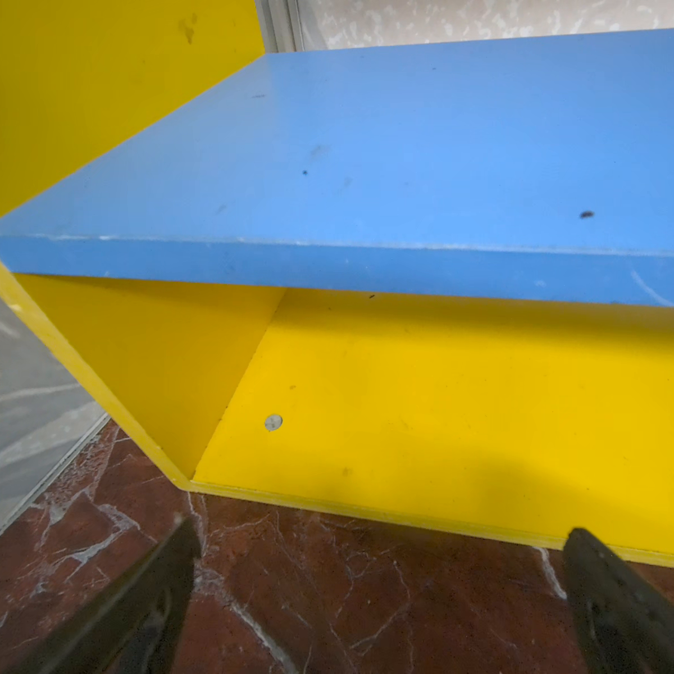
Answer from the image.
In the gripper frame, the vertical correction needed to align with the blue board at 483,146 is 84 millimetres up.
In this image, the depth of the blue board at 483,146 is roughly 113 millimetres.
For alignment with the blue board at 483,146, the direction of travel is right.
